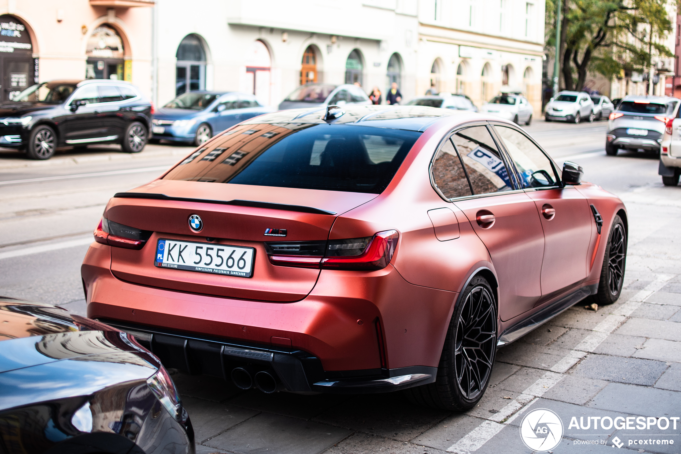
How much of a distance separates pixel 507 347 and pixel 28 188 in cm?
1005

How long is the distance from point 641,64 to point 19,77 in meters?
44.9

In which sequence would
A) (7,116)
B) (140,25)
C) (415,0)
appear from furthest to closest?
(415,0) > (140,25) > (7,116)

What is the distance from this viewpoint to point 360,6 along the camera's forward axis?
119ft

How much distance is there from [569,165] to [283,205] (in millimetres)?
2446

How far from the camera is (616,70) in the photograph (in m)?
54.7

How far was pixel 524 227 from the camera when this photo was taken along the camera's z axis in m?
4.40

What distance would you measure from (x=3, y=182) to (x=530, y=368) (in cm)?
1155

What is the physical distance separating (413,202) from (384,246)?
39 centimetres

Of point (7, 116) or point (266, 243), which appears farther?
point (7, 116)

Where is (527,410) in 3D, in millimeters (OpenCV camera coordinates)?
(945, 929, 3928)

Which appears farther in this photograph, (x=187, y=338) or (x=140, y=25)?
(x=140, y=25)

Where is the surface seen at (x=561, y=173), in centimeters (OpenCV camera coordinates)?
(149, -36, 525)

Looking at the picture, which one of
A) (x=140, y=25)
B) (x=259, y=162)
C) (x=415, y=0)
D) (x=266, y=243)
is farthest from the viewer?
(x=415, y=0)

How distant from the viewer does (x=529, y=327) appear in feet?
14.8

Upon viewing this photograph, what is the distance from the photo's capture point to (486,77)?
164ft

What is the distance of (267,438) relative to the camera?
11.6 feet

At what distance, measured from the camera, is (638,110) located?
21312mm

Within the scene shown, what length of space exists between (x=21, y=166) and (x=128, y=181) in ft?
12.8

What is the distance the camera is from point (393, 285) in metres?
3.28

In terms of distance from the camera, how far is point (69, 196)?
12.0m

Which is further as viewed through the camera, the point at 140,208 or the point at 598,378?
the point at 598,378

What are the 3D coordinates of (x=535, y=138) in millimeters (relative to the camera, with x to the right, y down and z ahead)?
(7199, -3251, 28656)
